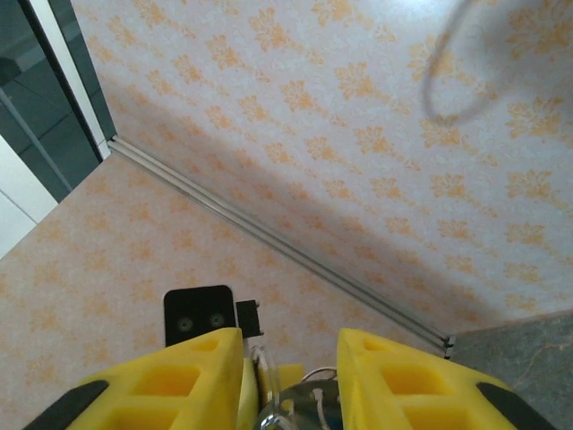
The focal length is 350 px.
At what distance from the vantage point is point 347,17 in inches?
14.52

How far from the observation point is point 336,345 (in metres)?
0.796

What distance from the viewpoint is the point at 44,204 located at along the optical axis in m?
2.386

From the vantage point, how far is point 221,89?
554 mm

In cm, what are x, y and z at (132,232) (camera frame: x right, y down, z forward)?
(-36.2, 4.7, 80.4)

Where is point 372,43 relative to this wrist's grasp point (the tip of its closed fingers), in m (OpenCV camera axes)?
(0.089, -0.218, 0.284)

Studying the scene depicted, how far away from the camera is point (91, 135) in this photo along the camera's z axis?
242.7 centimetres

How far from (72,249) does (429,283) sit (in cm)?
76.0

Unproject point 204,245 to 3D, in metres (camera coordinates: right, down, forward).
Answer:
(-0.202, 0.078, 0.827)

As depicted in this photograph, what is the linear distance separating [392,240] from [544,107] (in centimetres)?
34.7

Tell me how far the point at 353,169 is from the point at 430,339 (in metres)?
0.521

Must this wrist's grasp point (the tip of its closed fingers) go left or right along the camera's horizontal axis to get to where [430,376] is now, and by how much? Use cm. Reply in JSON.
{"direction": "right", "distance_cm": 2.7}

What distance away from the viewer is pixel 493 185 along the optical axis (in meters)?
0.443

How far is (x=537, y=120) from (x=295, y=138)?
1.047 ft

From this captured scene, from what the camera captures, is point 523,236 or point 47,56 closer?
point 523,236

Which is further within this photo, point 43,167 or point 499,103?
point 43,167

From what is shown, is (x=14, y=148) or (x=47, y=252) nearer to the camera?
(x=47, y=252)

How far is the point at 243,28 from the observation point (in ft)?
1.457

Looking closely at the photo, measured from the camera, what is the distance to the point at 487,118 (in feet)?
1.244

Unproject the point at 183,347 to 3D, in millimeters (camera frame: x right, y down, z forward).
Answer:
(-24, 30, 78)

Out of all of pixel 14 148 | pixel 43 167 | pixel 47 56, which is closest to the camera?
pixel 47 56

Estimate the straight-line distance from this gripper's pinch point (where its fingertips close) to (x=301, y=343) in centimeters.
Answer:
73.5

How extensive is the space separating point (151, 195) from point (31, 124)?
93.71 inches

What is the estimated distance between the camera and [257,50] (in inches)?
18.13

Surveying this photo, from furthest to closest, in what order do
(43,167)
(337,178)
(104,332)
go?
(43,167), (104,332), (337,178)

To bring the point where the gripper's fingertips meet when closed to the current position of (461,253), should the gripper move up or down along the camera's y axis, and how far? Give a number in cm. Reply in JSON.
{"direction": "down", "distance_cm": 3.3}

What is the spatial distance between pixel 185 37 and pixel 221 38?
0.068 metres
